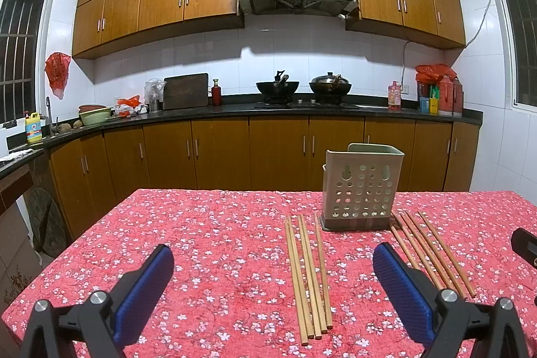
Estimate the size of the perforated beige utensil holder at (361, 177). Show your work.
Physical span ≈ 15.7 cm
Edges: (360, 230), (364, 143)
Apparent span = √((364 - 360)² + (230 - 143)²) = 87 px
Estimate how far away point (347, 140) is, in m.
1.53
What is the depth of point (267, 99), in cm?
172.3
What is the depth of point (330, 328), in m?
0.22
